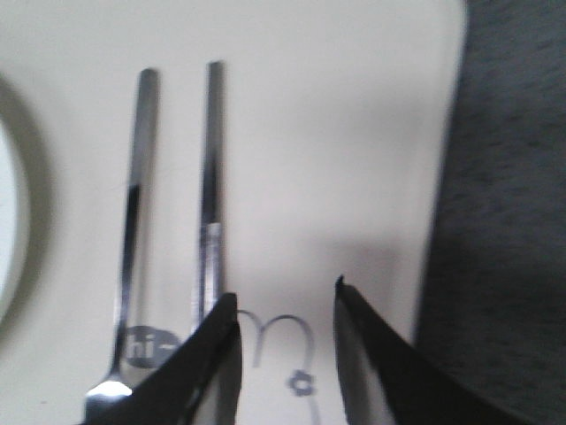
Is the gap between the camera and the spot at column 154, row 141 smaller than 50cm? Return a boolean.
true
Please determine how far apart the spot at column 78, row 368 and the spot at column 346, row 23 are. Use cm.
roughly 19.8cm
Depth to the spot at column 346, row 23, please. Use cm.
roughly 19.9cm
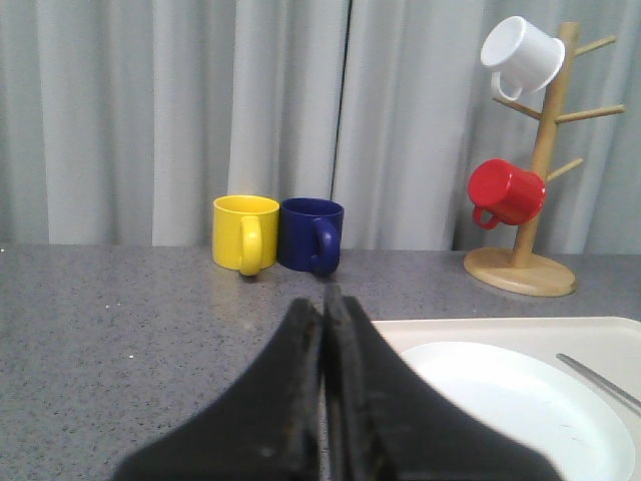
Is the gap between the camera and the spot at column 543, row 349 smaller than 27cm? Return a boolean.
false
Please determine how far apart the spot at column 229, row 118 and the spot at column 419, row 178 are. Use cm.
roughly 29.1cm
Depth to the spot at column 266, row 257, please. Use cm.
roughly 65.2cm
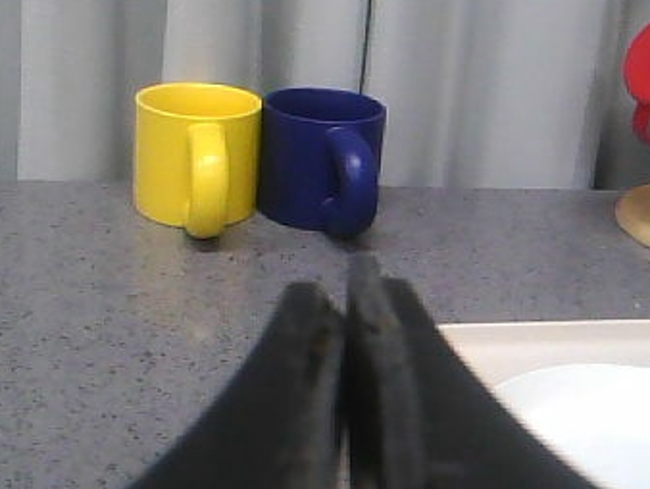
Is the gap between the camera and the spot at column 202, row 253 smaller than 30cm? Return a boolean.
false
Please determine how far apart the spot at column 202, row 253 and the spot at column 504, row 27 are. Use cm.
roughly 29.5cm
Depth to the spot at column 504, row 27, please. Use cm.
roughly 71.4cm
